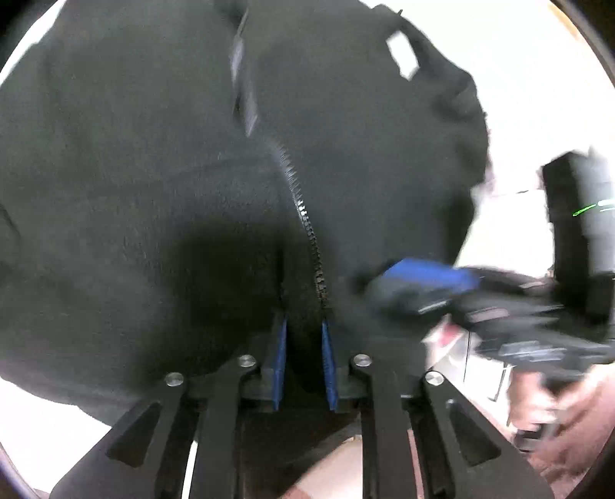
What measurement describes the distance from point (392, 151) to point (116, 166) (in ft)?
0.696

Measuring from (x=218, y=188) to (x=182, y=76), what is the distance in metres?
0.103

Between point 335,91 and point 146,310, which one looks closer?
point 146,310

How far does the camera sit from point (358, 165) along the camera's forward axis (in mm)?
167

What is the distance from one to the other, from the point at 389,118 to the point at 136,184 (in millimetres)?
214

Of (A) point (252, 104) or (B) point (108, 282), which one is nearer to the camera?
(B) point (108, 282)

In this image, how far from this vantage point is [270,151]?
0.141 metres

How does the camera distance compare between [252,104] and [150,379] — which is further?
[252,104]

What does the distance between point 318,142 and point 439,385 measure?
0.162 meters

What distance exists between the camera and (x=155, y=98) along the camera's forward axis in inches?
4.39

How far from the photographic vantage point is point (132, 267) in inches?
4.11

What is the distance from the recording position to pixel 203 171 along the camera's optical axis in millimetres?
123

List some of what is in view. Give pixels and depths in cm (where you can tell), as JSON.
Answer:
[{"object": "black fleece jacket", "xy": [146, 200], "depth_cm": 11.0}, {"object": "small white tag", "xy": [401, 58]}]

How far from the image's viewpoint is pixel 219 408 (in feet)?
0.179

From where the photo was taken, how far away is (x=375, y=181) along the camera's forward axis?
17.2 cm

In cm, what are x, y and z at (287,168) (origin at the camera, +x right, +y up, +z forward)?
(-1.1, 5.6, 14.5)

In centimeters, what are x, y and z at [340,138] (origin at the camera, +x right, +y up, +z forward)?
(2.7, 9.0, 16.4)

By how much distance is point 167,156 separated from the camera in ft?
0.378
